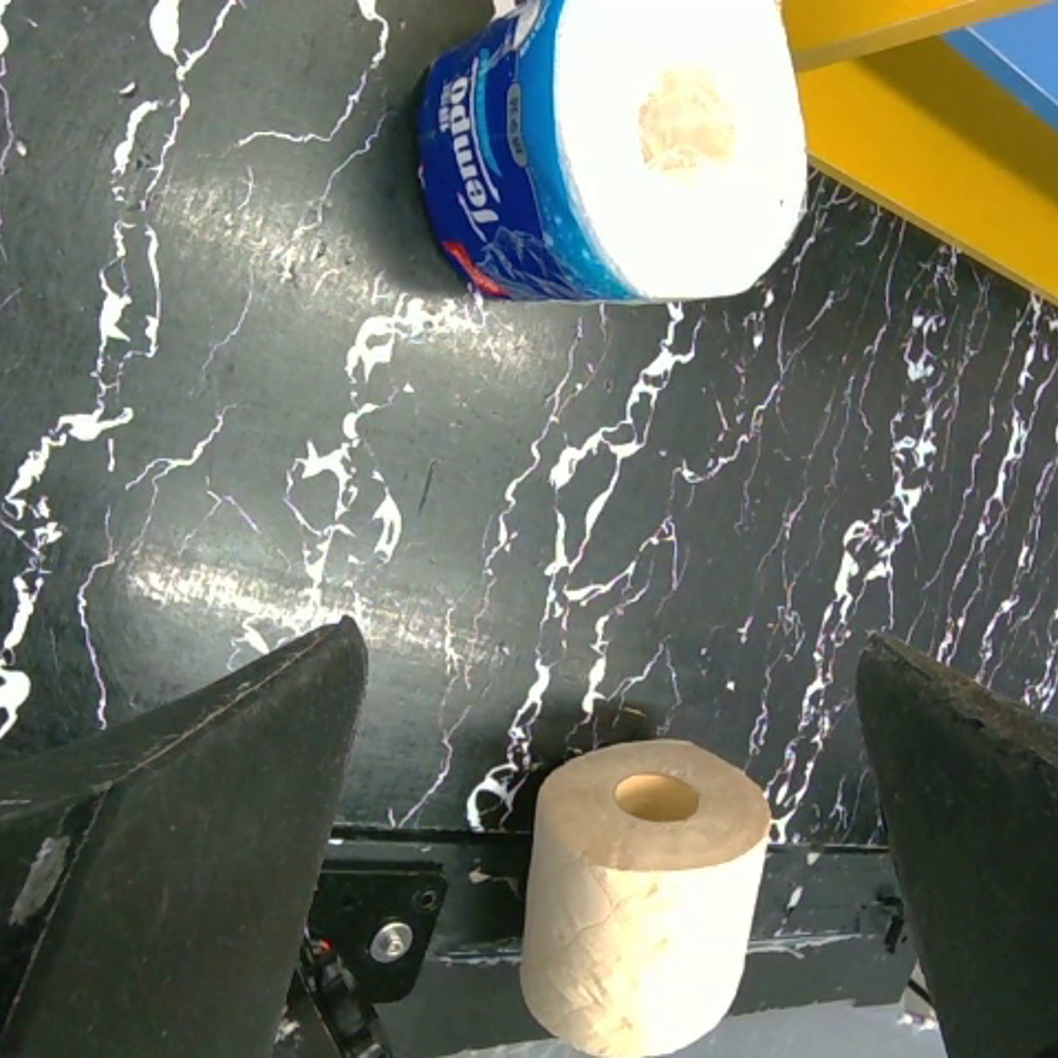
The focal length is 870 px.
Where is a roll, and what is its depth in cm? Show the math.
Position in the image: (653, 827)
Edges: (527, 886), (753, 911)
Size in pixels = sqrt((753 - 527)^2 + (911 - 886)^2) = 227 px
Real size: about 10.6 cm
Distance = focal length * real size / size in pixels = 870 * 10.6 / 227 = 40.6 cm
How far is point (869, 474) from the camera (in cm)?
53.2
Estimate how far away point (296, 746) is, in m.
0.12
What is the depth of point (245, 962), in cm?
10.4
